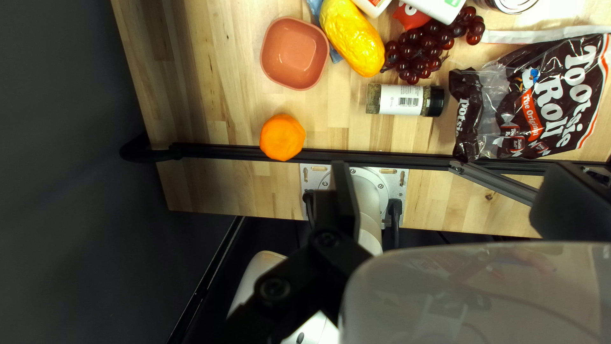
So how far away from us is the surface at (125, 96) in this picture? around 60.3cm
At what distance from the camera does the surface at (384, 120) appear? around 53.8cm
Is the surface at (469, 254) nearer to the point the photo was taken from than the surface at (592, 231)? yep
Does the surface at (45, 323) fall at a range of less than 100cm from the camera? yep
